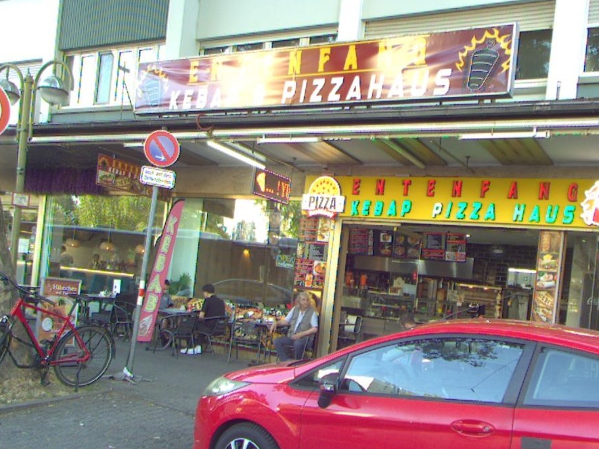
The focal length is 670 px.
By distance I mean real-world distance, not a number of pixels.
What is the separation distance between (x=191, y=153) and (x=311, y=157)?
7.19 ft

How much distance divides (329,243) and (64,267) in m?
9.48

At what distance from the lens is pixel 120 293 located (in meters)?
13.3

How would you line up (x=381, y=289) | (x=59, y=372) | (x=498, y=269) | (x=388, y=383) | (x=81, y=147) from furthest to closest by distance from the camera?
1. (x=381, y=289)
2. (x=498, y=269)
3. (x=81, y=147)
4. (x=59, y=372)
5. (x=388, y=383)

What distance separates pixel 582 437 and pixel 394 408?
109 centimetres

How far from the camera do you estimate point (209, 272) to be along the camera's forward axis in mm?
13335

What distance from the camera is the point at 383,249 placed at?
1426cm

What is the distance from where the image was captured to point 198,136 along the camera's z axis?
32.8 ft

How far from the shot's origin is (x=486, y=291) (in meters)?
15.3

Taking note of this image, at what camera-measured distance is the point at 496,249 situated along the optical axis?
15519 mm

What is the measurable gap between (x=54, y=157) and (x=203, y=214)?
3360 millimetres

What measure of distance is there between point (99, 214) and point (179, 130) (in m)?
10.6

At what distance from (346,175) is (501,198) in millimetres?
2645

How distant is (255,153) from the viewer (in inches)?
399

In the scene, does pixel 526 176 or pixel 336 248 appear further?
pixel 336 248

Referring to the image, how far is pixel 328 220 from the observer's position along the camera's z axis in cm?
1117

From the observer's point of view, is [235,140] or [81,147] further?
[81,147]

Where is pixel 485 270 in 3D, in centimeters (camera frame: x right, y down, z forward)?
(437, 103, 1554)

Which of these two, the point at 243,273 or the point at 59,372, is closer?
the point at 59,372

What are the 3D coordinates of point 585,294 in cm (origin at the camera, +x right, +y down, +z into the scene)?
(458, 108, 1049)

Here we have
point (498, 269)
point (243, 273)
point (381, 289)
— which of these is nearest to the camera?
point (243, 273)

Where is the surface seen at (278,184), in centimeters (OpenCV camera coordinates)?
(-33, -59, 1078)

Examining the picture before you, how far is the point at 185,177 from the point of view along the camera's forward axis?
12978 millimetres
